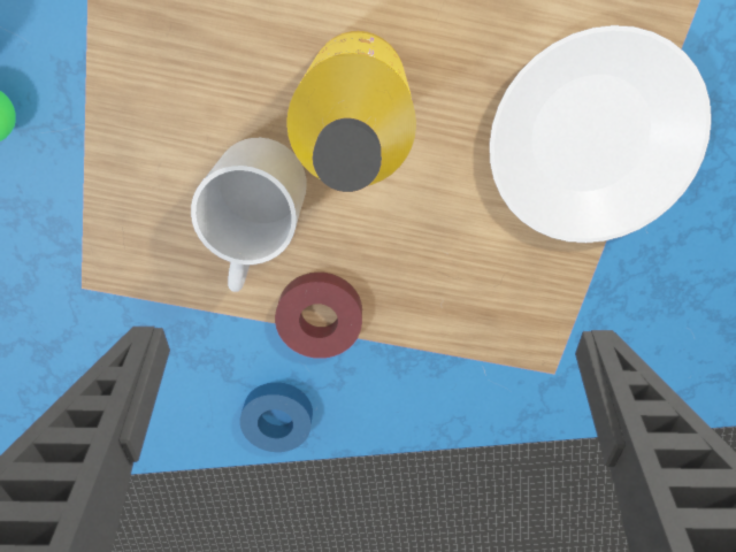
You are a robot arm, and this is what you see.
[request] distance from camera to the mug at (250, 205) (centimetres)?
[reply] 51.6 cm.
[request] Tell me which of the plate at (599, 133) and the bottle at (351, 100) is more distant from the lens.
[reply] That would be the plate.
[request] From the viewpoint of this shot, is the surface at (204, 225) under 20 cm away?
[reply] no
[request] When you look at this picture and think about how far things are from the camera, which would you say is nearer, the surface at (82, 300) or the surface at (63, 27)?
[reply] The surface at (63, 27) is closer to the camera.
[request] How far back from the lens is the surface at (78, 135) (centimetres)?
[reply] Roughly 49.8 cm from the viewpoint.
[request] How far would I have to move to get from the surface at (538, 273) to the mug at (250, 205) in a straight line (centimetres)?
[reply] My estimate is 23.9 cm.
